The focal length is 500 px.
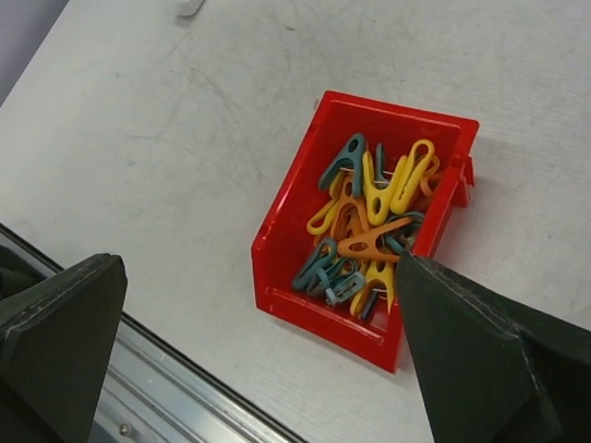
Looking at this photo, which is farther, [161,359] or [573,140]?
[161,359]

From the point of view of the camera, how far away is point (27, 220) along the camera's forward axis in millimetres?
582

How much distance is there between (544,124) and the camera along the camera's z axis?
407 mm

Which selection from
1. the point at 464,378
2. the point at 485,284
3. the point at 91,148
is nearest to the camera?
the point at 464,378

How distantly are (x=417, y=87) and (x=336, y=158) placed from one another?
0.118 metres

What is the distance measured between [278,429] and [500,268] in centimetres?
21.3

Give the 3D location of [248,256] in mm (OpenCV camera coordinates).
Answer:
(-44, 32, 461)

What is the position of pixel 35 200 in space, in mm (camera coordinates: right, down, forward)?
(-319, -26, 588)

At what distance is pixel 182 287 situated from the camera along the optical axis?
18.70 inches

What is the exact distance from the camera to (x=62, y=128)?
2.012 feet

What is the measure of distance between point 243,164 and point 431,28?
22.2 cm

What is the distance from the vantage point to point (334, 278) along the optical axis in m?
0.399

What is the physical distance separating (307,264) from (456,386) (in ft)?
0.997

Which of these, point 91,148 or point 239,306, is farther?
point 91,148

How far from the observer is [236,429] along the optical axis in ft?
1.358

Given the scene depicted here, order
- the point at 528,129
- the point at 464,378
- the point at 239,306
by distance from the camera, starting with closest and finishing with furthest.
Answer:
the point at 464,378, the point at 528,129, the point at 239,306

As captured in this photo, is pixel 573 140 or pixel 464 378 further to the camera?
pixel 573 140

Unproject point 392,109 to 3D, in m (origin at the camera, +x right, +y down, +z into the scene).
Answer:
(0.071, -0.084, 0.371)

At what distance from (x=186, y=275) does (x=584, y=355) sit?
0.431m

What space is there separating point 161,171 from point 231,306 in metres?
0.178

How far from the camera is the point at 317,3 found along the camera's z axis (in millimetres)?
530

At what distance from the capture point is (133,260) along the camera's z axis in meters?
0.506

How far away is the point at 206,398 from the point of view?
432 millimetres
